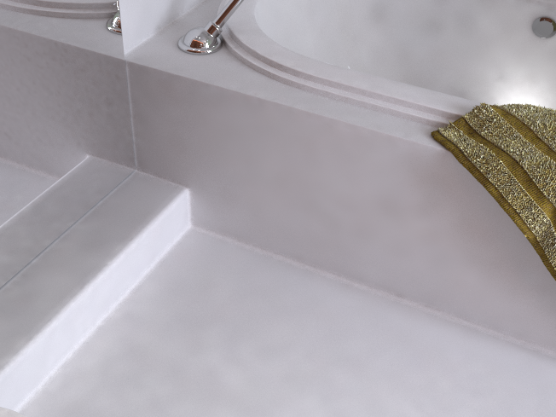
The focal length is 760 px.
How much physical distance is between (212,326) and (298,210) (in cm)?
35

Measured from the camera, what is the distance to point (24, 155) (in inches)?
62.6

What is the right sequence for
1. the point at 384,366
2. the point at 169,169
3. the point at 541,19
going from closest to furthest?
the point at 384,366 → the point at 169,169 → the point at 541,19

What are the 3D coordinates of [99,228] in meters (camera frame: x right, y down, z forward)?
(-0.43, 0.05, 1.83)

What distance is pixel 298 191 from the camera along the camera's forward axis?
5.94 feet

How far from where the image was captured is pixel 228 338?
68.5 inches

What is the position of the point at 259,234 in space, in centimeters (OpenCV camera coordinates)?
(-5, 7, 195)

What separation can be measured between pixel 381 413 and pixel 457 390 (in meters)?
0.18

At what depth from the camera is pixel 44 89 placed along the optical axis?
159 centimetres

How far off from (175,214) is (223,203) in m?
0.13

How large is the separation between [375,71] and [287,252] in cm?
81

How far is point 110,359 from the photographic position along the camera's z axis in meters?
1.68

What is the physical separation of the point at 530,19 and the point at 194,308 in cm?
128

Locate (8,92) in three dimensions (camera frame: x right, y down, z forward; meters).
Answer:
(-0.53, -0.23, 1.49)

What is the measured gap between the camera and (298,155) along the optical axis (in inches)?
68.9

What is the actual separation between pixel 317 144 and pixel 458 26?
2.79 ft

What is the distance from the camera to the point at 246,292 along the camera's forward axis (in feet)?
6.09

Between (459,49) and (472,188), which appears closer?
(472,188)

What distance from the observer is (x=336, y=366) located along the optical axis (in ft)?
5.53

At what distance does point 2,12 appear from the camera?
4.63 ft

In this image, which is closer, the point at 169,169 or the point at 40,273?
the point at 40,273

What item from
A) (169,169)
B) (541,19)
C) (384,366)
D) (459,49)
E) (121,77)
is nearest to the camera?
(384,366)
